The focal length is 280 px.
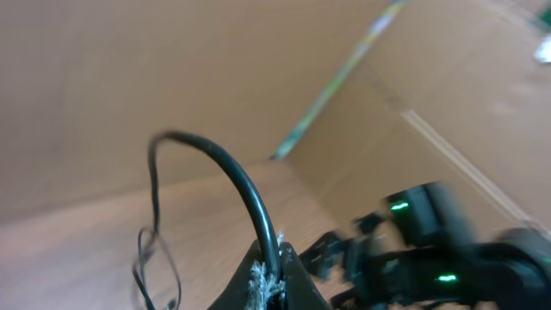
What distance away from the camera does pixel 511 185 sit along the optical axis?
665 millimetres

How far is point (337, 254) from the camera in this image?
0.364 meters

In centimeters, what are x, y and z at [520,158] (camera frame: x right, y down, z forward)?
(57.1, 0.8, 64.8)

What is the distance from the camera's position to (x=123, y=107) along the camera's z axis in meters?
0.503

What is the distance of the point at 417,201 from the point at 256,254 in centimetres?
29.0

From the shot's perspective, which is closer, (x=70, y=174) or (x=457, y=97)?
(x=70, y=174)

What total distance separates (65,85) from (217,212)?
48.4 cm

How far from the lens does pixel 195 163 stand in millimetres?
784

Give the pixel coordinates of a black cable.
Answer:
[225,168]

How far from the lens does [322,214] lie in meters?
1.009

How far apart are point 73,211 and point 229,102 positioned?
0.418 meters

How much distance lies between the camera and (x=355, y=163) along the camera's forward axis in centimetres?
92.9

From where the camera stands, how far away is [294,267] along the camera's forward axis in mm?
72

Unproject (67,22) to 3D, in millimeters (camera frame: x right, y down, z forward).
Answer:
(-269, -171, 356)

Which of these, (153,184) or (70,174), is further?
(153,184)

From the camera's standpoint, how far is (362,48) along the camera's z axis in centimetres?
85.7

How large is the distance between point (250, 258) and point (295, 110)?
861 millimetres

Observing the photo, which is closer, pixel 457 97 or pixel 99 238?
pixel 99 238
